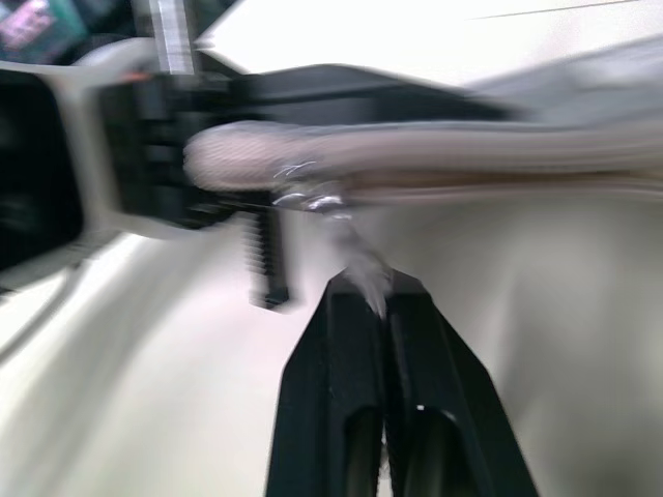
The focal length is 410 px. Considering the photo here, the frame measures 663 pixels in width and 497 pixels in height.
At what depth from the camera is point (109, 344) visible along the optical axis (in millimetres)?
258

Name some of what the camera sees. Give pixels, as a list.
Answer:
- metal ring (310, 197)

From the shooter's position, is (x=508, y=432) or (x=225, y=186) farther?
(x=225, y=186)

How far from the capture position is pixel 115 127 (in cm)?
10.7

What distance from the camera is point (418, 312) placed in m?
0.070

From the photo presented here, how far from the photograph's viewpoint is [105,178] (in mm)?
114

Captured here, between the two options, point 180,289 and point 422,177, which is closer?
point 422,177

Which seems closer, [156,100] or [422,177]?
[422,177]

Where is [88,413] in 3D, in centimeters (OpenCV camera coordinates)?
(-13.8, 9.6, 23.5)

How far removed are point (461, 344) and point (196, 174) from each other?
7.1 centimetres

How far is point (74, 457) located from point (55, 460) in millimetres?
16

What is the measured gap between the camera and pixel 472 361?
6.5 centimetres

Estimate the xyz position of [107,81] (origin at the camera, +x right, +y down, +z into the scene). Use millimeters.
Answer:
(-59, -45, 109)

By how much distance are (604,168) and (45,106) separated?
0.123 metres

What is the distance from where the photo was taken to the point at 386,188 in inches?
3.08

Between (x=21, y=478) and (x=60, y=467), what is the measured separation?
0.027 meters

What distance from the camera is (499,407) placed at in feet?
0.202

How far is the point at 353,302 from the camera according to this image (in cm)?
7.2
